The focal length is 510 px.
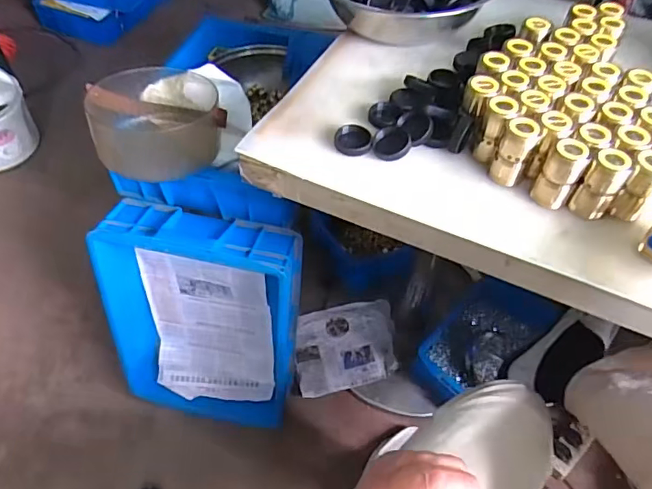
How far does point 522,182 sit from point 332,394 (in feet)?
2.493

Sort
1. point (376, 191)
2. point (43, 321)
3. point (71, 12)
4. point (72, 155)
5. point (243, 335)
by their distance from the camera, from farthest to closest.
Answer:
point (71, 12)
point (72, 155)
point (43, 321)
point (243, 335)
point (376, 191)

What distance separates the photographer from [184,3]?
216.4cm

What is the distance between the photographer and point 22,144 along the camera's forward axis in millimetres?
1626

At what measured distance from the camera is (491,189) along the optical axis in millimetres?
606

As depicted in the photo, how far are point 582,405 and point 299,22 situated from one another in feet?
6.471

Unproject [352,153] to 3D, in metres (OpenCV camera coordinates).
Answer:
(0.032, -0.111, 0.624)

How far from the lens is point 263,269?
2.727 feet

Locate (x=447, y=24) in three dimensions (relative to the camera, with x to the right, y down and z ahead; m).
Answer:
(0.178, -0.322, 0.757)

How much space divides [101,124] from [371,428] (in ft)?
2.756

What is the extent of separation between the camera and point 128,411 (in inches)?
46.16

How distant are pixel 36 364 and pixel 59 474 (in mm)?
298

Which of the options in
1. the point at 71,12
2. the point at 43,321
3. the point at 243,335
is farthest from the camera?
the point at 71,12

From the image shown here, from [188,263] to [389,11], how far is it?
58.8cm

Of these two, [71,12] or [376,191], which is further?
[71,12]

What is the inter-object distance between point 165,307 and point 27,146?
0.919 meters

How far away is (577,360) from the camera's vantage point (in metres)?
0.735

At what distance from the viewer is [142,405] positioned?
1.187 m

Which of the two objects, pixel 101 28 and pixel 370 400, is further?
pixel 101 28

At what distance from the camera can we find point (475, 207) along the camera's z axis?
594 millimetres

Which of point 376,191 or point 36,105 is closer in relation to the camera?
point 376,191

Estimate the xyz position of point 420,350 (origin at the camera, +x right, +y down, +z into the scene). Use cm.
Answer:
(21.1, 23.7, 115.4)

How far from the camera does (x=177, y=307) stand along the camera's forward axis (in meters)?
1.119
